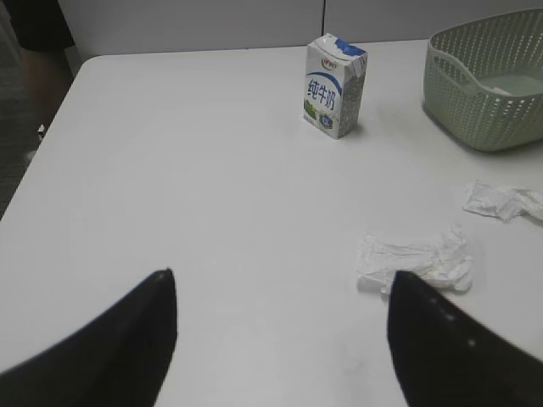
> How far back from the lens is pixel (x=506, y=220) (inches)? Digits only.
17
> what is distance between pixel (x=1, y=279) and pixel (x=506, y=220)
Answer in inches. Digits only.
20
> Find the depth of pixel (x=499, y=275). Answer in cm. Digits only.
39
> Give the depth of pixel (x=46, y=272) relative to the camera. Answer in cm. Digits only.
41
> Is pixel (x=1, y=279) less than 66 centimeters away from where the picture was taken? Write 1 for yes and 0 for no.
1
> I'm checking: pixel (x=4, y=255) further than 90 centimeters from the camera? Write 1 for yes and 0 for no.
0
